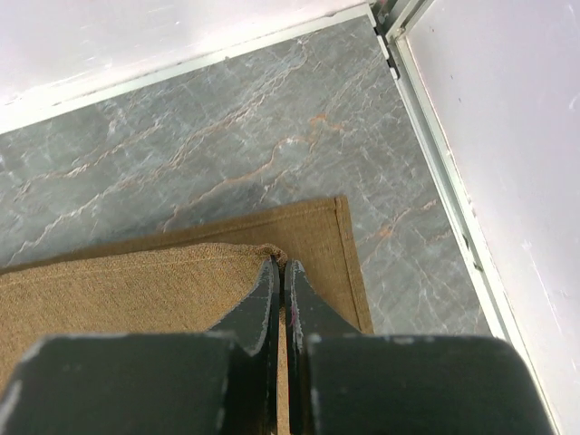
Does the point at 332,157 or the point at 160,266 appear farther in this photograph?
the point at 332,157

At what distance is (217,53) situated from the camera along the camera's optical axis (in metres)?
0.27

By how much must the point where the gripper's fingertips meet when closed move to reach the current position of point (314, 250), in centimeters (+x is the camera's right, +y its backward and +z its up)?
(2.1, -11.4, -0.3)

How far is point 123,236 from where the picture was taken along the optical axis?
25.8cm

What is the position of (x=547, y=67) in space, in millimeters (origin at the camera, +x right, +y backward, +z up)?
(152, -206, 89)

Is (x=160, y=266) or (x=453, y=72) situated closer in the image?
(x=160, y=266)

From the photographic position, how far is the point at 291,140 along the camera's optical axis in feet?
0.90

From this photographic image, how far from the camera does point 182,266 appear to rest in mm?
200

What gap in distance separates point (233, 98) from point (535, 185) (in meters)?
0.23

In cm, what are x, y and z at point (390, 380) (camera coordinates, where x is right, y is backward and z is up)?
(0.9, -3.1, -1.4)

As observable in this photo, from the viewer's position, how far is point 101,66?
242 mm

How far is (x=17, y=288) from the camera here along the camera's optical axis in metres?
0.22

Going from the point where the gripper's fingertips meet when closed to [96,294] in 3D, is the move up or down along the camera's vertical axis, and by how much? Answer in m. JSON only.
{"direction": "down", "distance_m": 0.025}

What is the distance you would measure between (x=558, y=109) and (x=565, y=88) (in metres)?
0.01

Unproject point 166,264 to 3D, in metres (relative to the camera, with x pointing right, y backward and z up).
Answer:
(-0.070, -0.202, -0.026)

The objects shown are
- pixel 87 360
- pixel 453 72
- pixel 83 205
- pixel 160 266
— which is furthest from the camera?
pixel 453 72

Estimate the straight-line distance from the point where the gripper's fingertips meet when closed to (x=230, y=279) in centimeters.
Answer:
6.0

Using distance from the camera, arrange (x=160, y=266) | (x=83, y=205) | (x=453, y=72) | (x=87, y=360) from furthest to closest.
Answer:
1. (x=453, y=72)
2. (x=83, y=205)
3. (x=160, y=266)
4. (x=87, y=360)

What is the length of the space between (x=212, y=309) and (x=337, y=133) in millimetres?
163

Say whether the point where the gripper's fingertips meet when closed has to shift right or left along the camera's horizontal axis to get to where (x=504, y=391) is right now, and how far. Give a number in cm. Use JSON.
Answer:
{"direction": "right", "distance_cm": 2.1}

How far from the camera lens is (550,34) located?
198 mm

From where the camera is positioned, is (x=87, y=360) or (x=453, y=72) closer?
(x=87, y=360)

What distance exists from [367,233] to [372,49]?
15.1 centimetres

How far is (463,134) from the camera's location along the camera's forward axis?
0.29 metres

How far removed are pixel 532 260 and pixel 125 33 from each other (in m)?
0.33

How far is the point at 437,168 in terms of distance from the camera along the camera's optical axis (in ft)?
0.98

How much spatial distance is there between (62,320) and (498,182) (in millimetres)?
319
